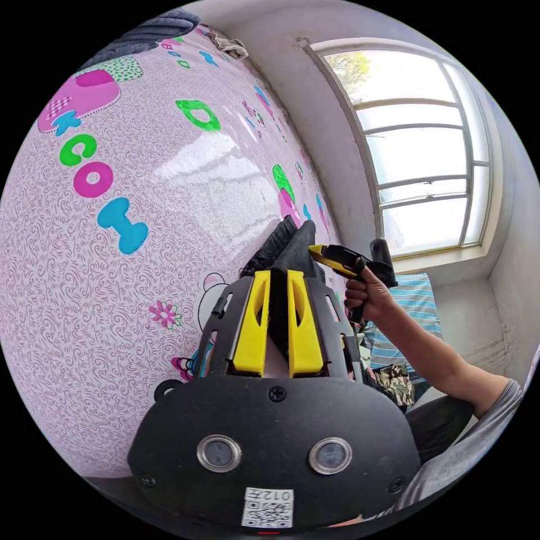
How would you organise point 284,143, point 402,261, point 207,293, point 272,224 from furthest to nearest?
point 402,261 → point 284,143 → point 272,224 → point 207,293

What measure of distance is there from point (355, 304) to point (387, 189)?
1691mm

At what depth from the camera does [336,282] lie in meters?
0.88

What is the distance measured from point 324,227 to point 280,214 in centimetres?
56.6

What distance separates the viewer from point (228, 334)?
74 millimetres

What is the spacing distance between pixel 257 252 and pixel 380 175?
1695 mm

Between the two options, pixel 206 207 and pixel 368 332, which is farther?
pixel 368 332

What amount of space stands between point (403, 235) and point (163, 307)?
2.33 metres

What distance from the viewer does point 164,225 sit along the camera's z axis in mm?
125

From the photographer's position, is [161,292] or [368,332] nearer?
[161,292]

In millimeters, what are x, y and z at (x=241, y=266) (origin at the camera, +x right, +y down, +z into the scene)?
(-41, -11, 213)

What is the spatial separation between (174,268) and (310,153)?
4.505 feet

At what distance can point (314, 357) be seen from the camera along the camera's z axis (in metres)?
0.06

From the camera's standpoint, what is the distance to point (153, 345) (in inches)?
3.99

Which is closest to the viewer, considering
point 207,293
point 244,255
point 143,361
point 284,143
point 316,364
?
point 316,364

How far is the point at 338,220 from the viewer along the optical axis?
143.1cm

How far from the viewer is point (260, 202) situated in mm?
285

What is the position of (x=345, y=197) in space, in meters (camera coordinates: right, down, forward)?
(0.656, -0.681, 1.234)

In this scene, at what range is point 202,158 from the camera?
169mm

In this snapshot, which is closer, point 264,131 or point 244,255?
point 244,255

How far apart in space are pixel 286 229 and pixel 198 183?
0.19 metres

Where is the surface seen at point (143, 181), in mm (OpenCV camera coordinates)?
(-120, -87, 104)

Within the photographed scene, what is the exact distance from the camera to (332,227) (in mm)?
1141
